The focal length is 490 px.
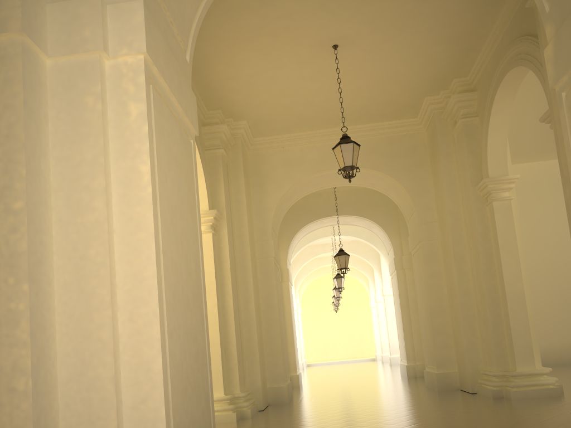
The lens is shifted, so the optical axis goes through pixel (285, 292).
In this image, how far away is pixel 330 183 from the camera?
43.2 feet

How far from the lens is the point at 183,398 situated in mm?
3787

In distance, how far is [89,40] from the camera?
356cm

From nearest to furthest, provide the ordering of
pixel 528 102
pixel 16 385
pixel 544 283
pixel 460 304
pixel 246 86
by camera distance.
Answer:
pixel 16 385 → pixel 246 86 → pixel 460 304 → pixel 528 102 → pixel 544 283

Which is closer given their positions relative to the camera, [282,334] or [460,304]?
[460,304]

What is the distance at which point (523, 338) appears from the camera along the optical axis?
9.30 metres

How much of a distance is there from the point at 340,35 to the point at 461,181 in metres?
4.16

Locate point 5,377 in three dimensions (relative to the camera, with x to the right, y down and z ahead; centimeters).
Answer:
(-176, 54, 307)

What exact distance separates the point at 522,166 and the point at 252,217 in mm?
9899

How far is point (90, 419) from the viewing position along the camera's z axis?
3.30 metres

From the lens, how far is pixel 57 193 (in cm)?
350

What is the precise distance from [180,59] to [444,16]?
5.61 metres

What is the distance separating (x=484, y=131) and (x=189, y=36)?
6767 mm

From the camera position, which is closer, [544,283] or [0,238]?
[0,238]

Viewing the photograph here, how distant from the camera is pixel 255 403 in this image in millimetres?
10741

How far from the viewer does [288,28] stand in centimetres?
815

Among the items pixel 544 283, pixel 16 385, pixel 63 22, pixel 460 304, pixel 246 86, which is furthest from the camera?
pixel 544 283

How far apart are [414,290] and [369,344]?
73.3 ft

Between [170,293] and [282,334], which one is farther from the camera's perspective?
[282,334]

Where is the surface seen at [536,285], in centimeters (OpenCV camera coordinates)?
(810, -22, 1579)

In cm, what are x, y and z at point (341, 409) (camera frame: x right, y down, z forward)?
(112, 235, 978)

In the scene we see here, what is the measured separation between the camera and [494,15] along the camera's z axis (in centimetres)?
832

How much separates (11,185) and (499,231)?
8747mm
